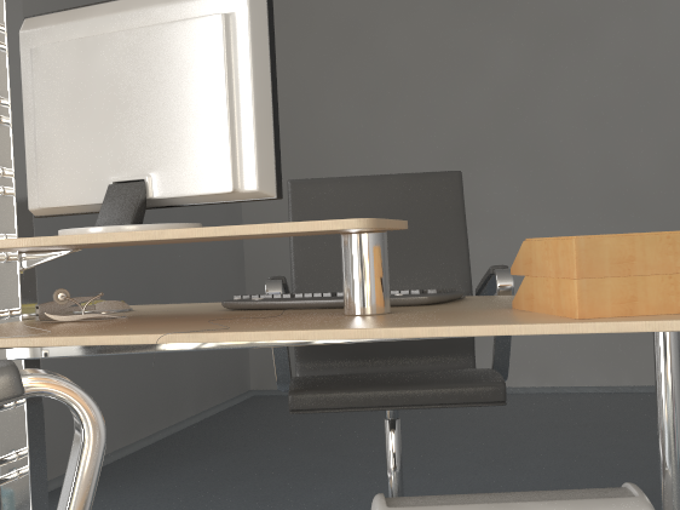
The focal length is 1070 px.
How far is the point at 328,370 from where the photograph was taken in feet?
9.51

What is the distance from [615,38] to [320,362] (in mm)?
3650

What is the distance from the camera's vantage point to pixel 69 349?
1.72m

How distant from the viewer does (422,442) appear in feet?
15.1

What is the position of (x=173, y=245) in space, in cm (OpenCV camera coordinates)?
(-83, -5, 529)

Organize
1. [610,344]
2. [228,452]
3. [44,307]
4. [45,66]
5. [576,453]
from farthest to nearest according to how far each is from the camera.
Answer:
1. [610,344]
2. [228,452]
3. [576,453]
4. [44,307]
5. [45,66]

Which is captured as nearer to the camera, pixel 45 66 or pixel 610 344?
pixel 45 66

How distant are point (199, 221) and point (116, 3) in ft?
12.5

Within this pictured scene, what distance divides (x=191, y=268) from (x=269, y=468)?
5.29 ft

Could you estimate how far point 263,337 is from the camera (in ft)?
5.16

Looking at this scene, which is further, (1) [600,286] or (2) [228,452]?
(2) [228,452]

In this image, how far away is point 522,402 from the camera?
564cm

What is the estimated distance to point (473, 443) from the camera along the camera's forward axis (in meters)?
4.55

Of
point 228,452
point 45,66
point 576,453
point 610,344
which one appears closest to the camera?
point 45,66

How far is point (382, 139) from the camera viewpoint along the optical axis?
243 inches

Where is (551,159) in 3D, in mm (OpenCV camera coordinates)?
(1149, -522, 5970)

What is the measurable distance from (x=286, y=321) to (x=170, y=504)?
2088mm

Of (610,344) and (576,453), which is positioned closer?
(576,453)

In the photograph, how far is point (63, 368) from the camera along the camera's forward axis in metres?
4.12

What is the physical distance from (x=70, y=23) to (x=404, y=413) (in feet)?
12.6

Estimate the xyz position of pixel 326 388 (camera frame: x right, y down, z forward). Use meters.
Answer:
(-0.03, 0.30, 2.41)

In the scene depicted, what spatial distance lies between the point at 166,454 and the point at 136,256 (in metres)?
0.92

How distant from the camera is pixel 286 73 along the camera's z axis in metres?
6.30
